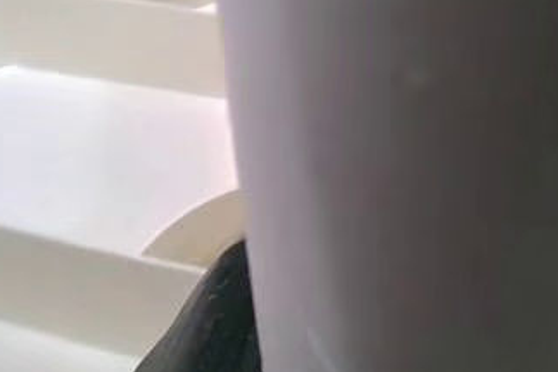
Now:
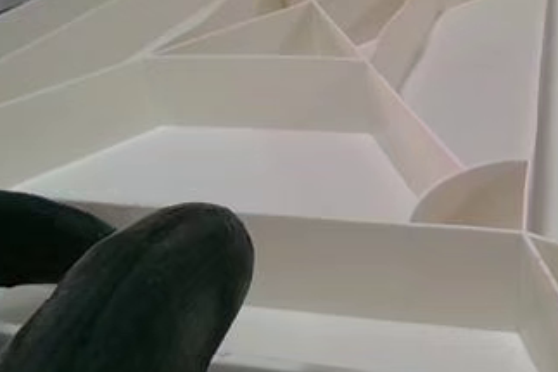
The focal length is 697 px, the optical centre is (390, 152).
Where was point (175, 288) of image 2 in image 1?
on the gripper
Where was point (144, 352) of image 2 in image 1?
on the gripper
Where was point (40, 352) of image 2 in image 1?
on the gripper
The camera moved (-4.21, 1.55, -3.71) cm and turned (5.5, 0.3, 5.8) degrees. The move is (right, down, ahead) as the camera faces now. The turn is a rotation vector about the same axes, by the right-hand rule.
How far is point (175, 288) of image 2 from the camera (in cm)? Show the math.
Same point in image 1: it moves with the camera, so can't triangulate
Depth by eye ≈ 7.5 cm
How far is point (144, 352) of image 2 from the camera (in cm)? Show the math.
Same point in image 1: it moves with the camera, so can't triangulate
Depth by eye ≈ 6.7 cm
